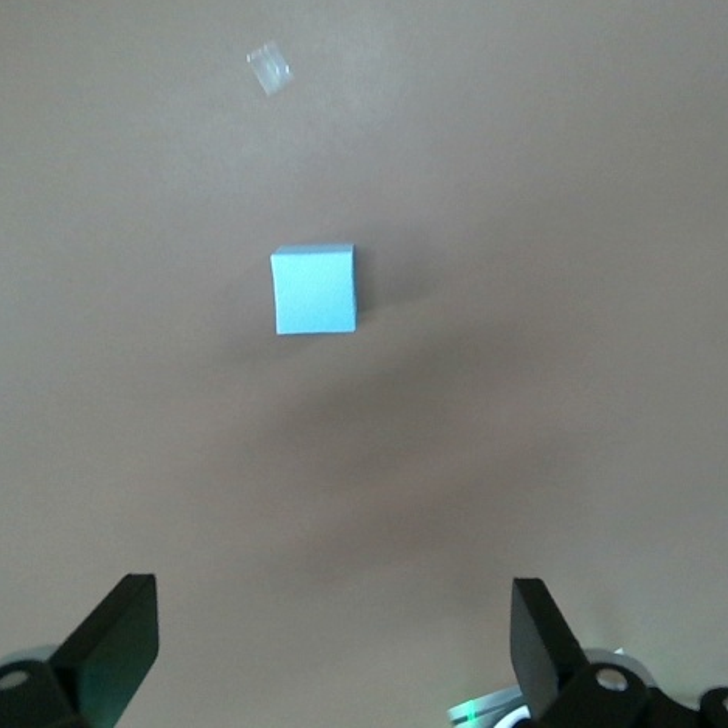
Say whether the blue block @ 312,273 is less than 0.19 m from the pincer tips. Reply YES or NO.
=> NO
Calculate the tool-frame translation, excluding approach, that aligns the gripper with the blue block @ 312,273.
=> 0.035 m left, then 0.102 m up
